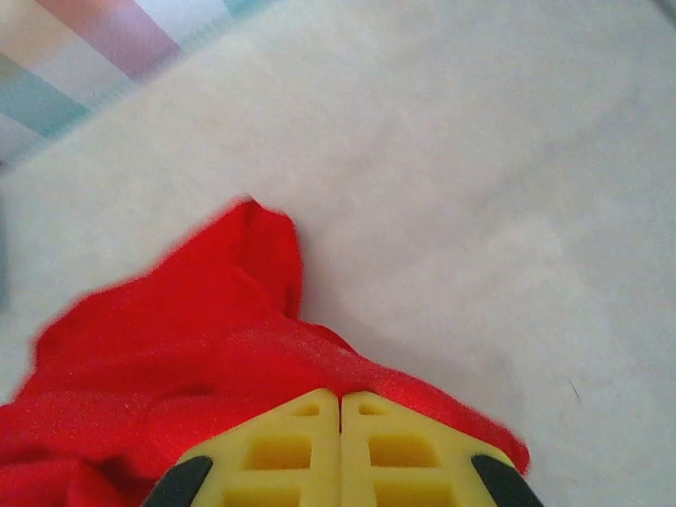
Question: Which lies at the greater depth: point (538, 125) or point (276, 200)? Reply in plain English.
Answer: Point (276, 200) is further away.

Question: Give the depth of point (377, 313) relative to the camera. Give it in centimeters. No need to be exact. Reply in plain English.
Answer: Estimated at 37 cm.

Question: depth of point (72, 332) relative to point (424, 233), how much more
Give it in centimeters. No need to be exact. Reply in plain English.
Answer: Point (72, 332) is 7 cm farther back.

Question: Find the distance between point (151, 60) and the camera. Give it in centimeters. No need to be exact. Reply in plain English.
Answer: Depth: 58 cm.

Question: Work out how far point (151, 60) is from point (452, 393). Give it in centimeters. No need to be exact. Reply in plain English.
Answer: 57 cm

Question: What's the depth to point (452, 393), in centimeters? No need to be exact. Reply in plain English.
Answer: Approximately 33 cm.

